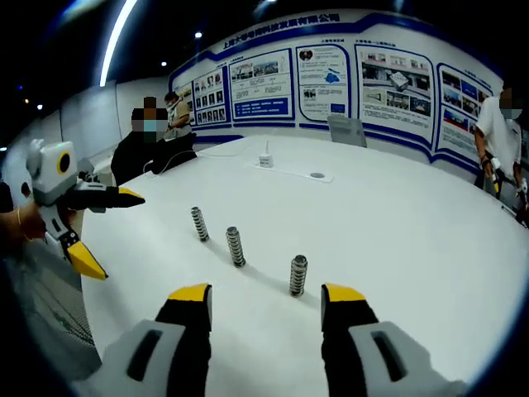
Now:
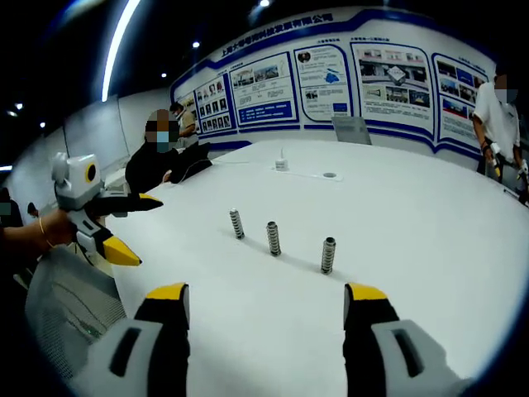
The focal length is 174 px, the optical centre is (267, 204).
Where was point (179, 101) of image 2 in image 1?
[177, 91]
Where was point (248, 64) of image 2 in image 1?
[248, 58]
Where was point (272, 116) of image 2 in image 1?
[268, 112]
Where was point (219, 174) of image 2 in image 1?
[201, 167]
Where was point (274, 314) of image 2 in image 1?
[225, 339]
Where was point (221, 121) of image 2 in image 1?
[217, 113]
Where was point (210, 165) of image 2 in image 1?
[194, 156]
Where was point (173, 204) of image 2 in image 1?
[147, 196]
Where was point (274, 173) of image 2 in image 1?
[257, 169]
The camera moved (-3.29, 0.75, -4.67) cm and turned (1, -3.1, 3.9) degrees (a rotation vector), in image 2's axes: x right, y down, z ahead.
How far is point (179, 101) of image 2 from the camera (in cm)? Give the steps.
Match in image 1: (177, 91)
Lens distortion: too large to triangulate
Estimated depth ≈ 350.4 cm
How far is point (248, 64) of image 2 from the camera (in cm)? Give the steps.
Match in image 1: (248, 58)
Lens distortion: too large to triangulate
Estimated depth ≈ 209.8 cm
